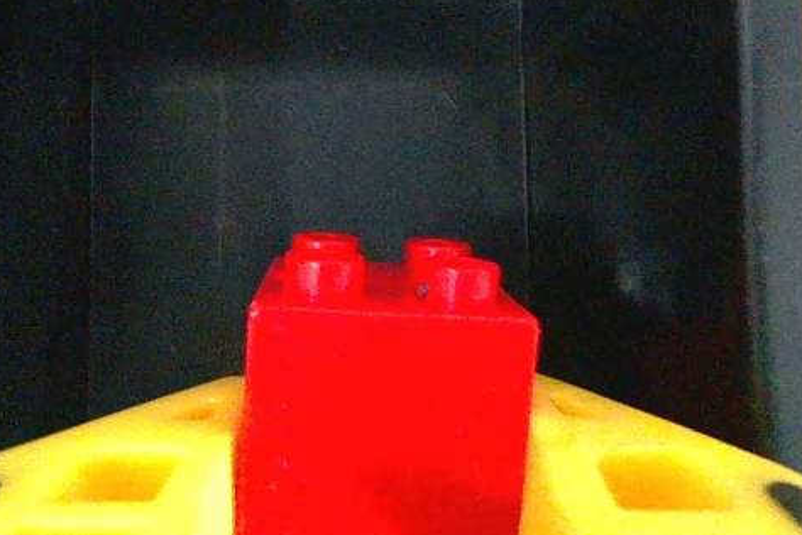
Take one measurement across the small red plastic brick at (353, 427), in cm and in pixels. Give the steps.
Physical span ≈ 3.1 cm
Edges: (244, 417), (526, 444)
Apparent span = sqrt((526 - 244)^2 + (444 - 417)^2) = 283 px
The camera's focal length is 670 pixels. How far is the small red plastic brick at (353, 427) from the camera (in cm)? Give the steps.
Distance = focal length * physical span / apparent span = 670 * 3.1 / 283 = 7.3 cm
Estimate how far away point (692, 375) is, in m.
0.091
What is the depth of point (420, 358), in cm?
7.1
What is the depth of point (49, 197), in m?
0.122
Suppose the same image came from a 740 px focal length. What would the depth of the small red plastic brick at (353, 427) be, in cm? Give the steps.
Distance = focal length * physical span / apparent span = 740 * 3.1 / 283 = 8.1 cm
